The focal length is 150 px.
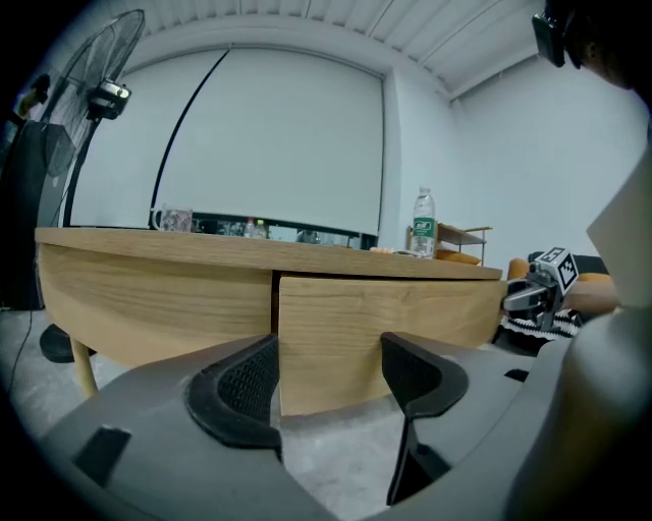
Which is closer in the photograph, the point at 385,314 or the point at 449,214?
the point at 385,314

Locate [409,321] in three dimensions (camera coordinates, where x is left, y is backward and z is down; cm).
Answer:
(-5.4, -9.3, 4.2)

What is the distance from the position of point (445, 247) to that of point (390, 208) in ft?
2.042

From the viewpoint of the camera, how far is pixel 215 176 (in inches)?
31.89

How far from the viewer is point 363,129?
3.554ft

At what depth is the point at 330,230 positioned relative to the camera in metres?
1.098

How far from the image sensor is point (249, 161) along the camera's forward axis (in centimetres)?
86.6

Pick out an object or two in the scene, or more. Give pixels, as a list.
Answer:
- standing fan [103,92]

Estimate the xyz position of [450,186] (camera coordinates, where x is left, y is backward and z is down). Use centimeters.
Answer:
(-117.5, -117.9, -70.8)

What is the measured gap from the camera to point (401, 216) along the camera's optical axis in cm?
100.9

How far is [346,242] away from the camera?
1221 mm

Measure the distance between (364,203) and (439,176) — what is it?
79.1 centimetres

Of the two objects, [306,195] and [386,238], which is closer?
[306,195]

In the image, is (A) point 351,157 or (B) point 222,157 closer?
(B) point 222,157

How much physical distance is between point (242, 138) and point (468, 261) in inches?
70.46

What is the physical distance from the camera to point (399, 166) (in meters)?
0.999

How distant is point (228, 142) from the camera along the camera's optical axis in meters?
0.804

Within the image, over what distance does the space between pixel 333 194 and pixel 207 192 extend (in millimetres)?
867
